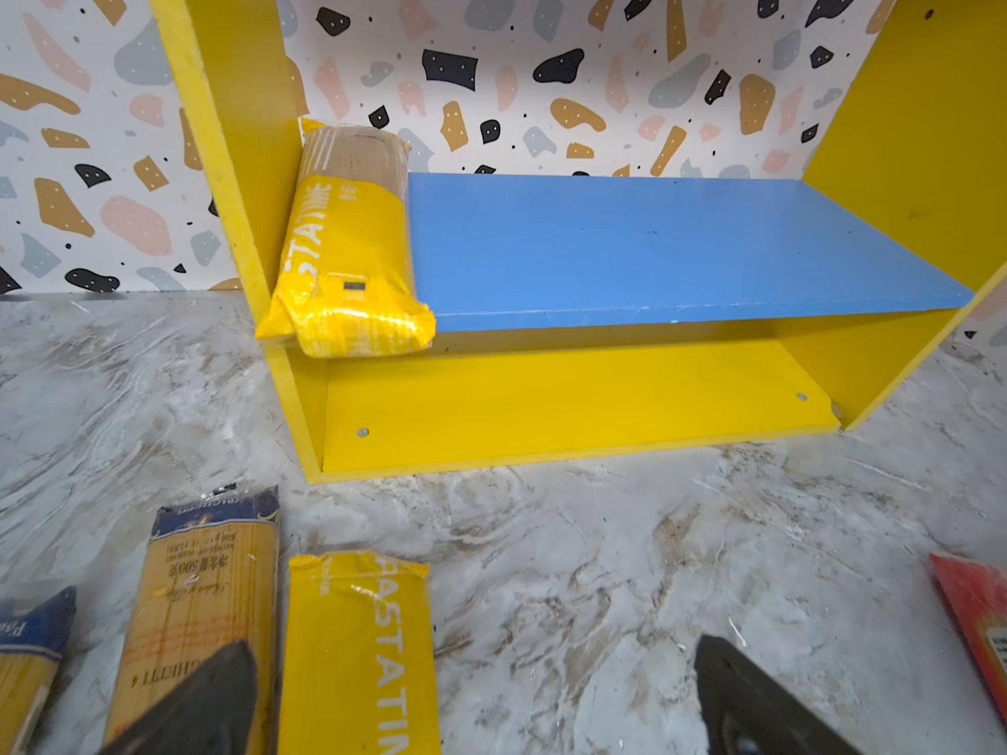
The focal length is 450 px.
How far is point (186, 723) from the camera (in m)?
0.071
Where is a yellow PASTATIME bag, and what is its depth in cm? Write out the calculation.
Pixel: (362, 695)
Endpoints: (283, 672), (434, 672)
Size in the image = 434 - 283 = 151 px
True size ≈ 8.1 cm
Depth = focal length * true size / size in the image = 450 * 8.1 / 151 = 24.1 cm
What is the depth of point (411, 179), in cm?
37.4
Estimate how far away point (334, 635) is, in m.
0.249
